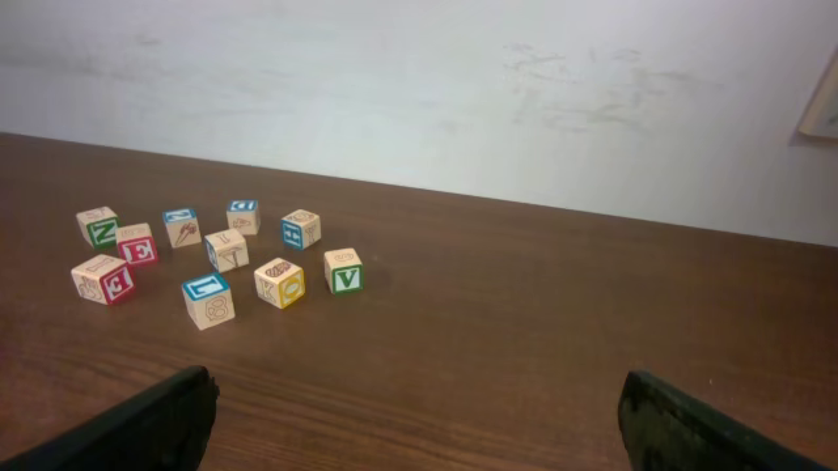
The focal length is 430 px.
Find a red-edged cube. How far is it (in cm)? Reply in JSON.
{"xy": [135, 241], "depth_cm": 41.2}
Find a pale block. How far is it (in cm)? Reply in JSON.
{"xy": [207, 295], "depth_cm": 34.1}
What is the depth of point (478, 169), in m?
0.613
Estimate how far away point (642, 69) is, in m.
0.512
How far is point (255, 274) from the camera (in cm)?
37.6
